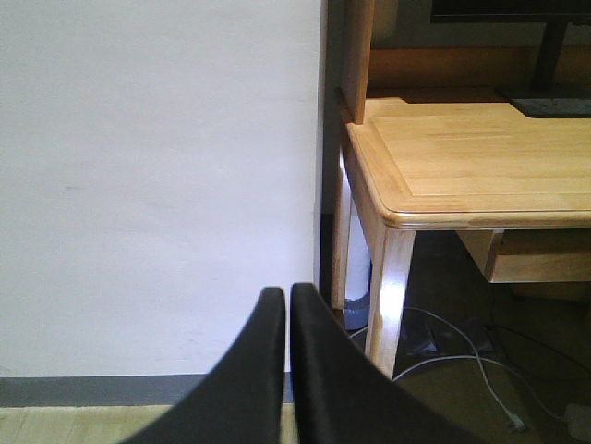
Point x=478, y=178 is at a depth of 60.9 cm.
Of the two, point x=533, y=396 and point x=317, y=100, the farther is point x=533, y=396.
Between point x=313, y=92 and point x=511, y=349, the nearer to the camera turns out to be point x=313, y=92.
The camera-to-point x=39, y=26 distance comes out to 69.7 cm.
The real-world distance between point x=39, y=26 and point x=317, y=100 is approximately 44.0 cm.
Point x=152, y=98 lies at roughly 75.8 cm from the camera.
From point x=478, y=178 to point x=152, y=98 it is 51.5 cm.
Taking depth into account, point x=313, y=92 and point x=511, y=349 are 99.5 cm apart.
